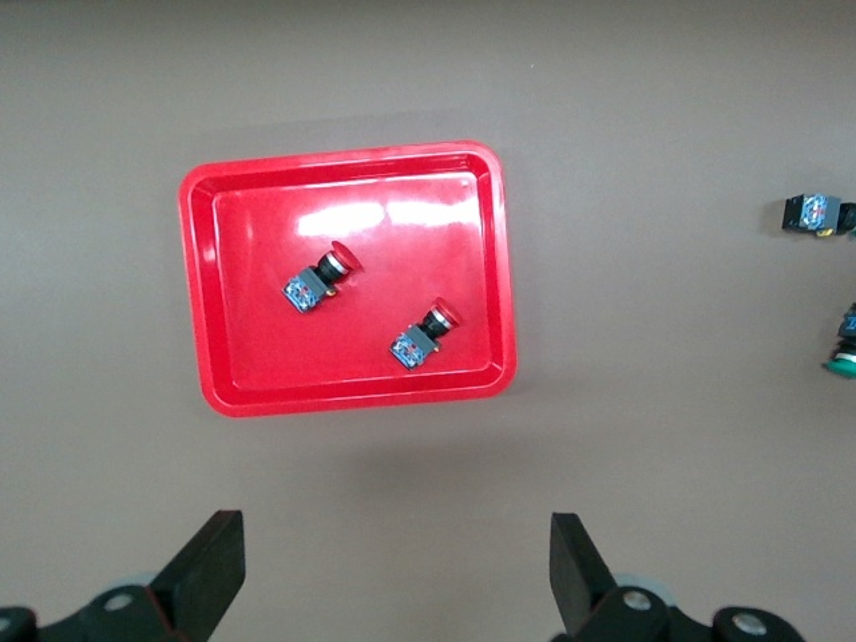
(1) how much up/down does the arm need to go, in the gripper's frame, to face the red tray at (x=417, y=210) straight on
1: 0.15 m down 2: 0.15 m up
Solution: 2
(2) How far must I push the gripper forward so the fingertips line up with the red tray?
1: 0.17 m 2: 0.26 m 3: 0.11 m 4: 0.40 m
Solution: 4
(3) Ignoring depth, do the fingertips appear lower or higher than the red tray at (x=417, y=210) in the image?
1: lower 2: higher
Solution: 1
